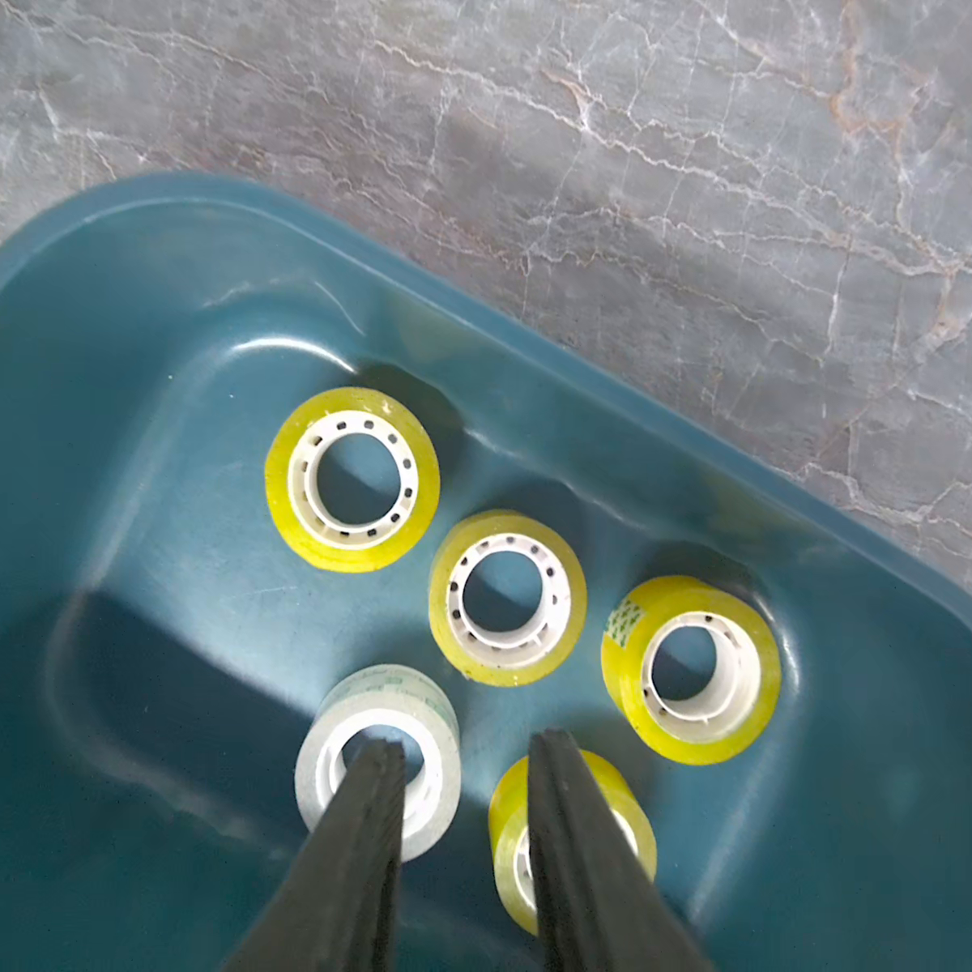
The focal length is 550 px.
<question>Find the left/right offset of the yellow tape roll @ (351, 548) relative to the tips of the gripper. Use meters. Format: JSON Use signs: + is left.</question>
<answer>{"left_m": 0.032}</answer>
<question>camera to the yellow tape roll @ (351, 548) distance pls
Use meters. Format: JSON</question>
<answer>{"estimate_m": 0.147}</answer>
